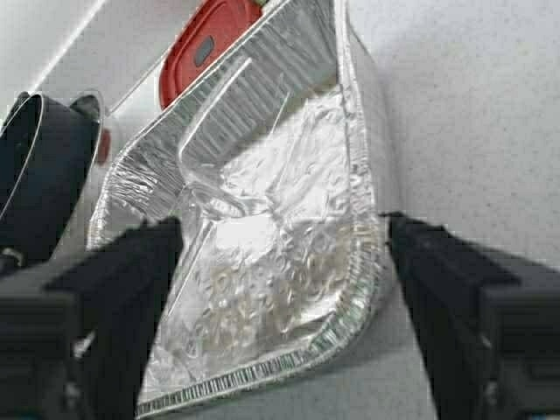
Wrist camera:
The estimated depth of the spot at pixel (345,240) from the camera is 30.7 centimetres.
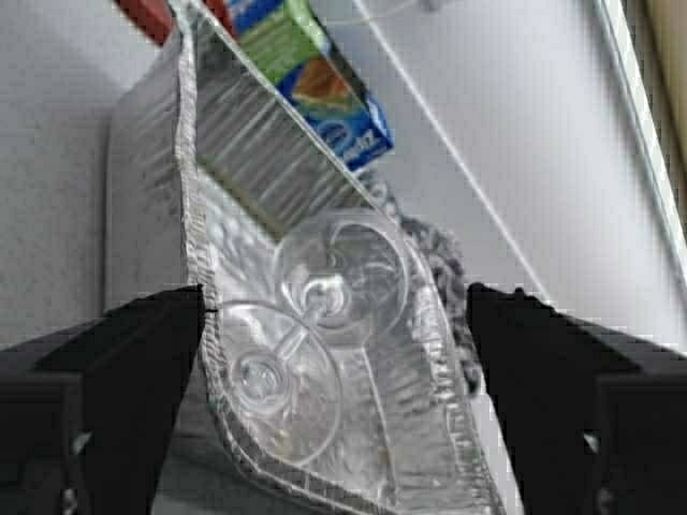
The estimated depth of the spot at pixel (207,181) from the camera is 38.4 centimetres.
